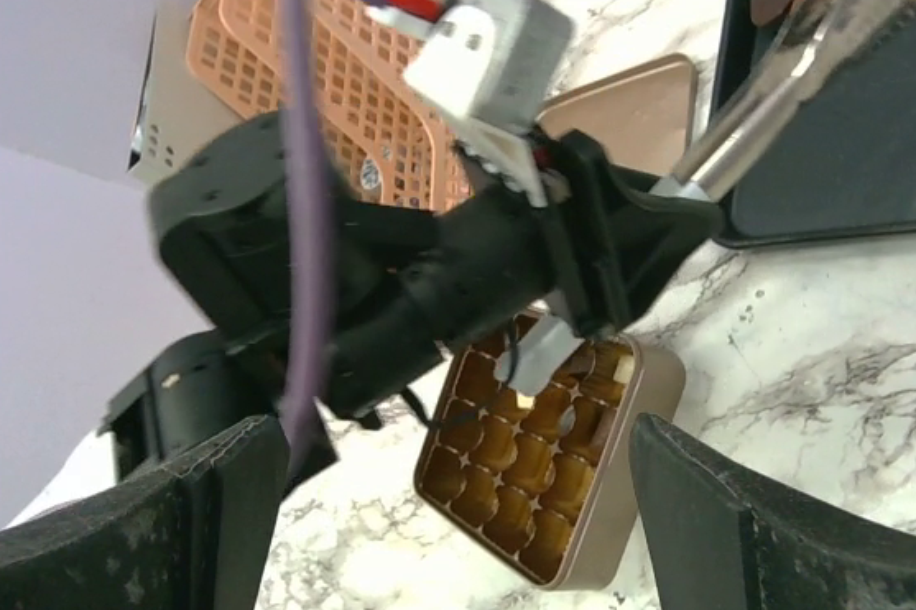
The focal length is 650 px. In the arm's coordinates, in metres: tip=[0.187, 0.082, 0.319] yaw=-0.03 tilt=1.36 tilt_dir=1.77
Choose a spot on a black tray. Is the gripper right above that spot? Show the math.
Black tray: pixel (893, 150)
Going straight down, the gripper lands at: (895, 531)
Error right in the picture ≈ 0.052 m
Error up in the picture ≈ 0.218 m
Picture right, in the arm's axes = (cos(yaw), sin(yaw)) = (cos(-0.03), sin(-0.03)) = (1.000, -0.030)
Picture up, in the arm's axes = (-sin(yaw), cos(yaw)) = (0.030, 1.000)
Move = error right * picture right + error up * picture up = 0.052 * (1.000, -0.030) + 0.218 * (0.030, 1.000) = (0.059, 0.216) m
New position = tip + move = (0.187, 0.082) + (0.059, 0.216) = (0.246, 0.298) m
Distance to move = sqrt(0.059^2 + 0.216^2) = 0.224 m
Lined up (within 0.02 m)? 0.224 >= 0.02, so no
